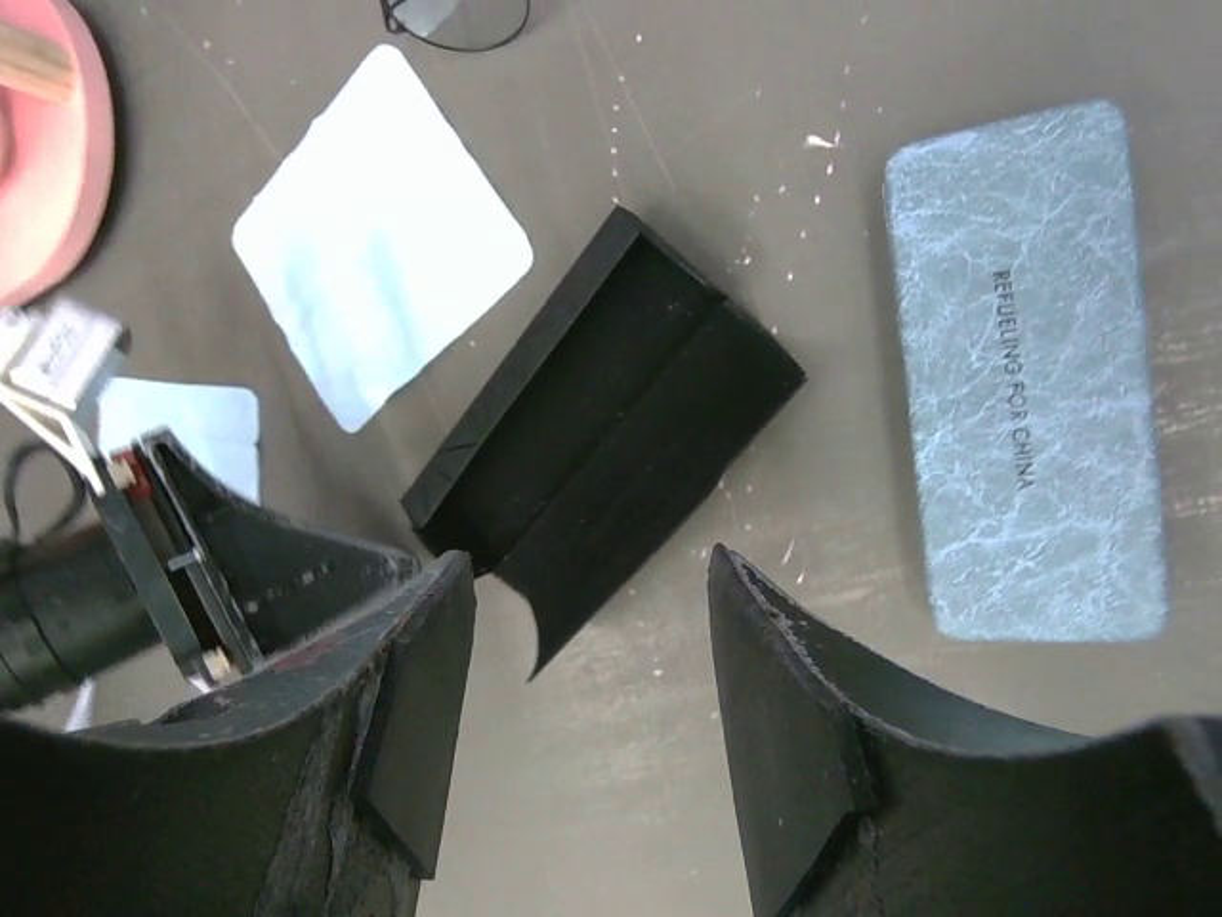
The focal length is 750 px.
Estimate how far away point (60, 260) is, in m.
0.427
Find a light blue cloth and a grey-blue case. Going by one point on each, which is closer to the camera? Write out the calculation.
Light blue cloth: pixel (379, 243), depth ≈ 36.2 cm
Grey-blue case: pixel (1012, 224), depth ≈ 22.2 cm
Depths: 22.2 < 36.2
Answer: grey-blue case
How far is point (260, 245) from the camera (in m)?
0.393
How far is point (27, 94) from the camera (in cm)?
40.8
